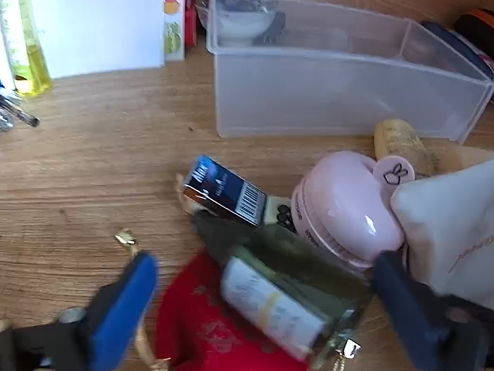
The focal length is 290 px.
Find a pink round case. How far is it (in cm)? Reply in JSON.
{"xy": [341, 209], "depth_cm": 12.7}
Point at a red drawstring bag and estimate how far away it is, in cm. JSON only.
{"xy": [227, 362], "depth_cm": 9.4}
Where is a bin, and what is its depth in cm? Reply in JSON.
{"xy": [341, 91], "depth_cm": 19.9}
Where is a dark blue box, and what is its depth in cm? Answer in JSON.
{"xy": [223, 191], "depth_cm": 15.8}
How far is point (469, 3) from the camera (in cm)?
39.1
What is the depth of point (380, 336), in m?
0.126
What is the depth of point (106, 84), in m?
0.257
